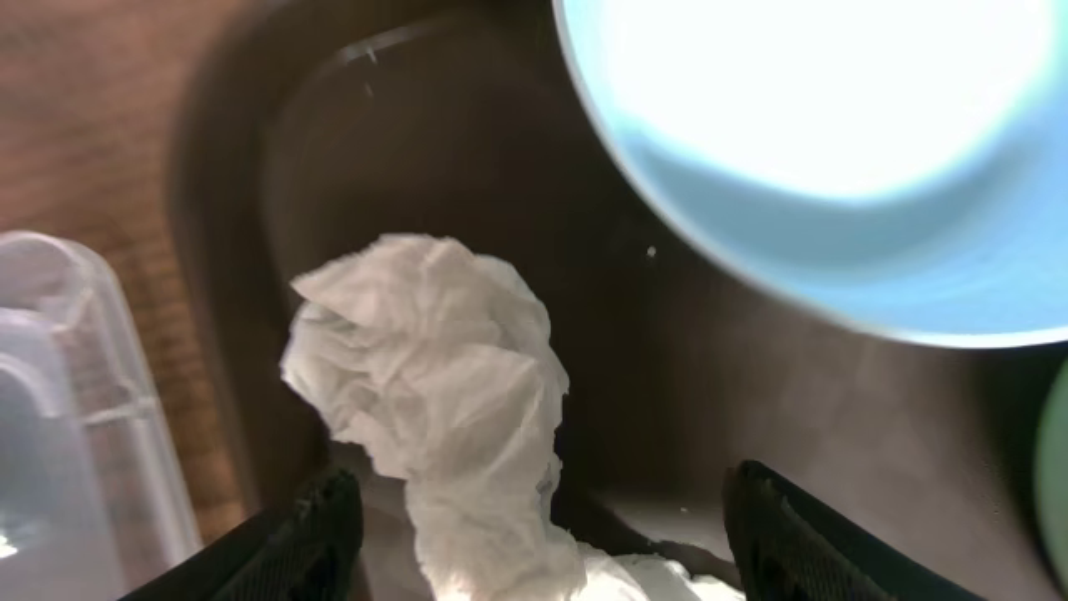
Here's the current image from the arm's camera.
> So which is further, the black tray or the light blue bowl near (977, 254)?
the black tray
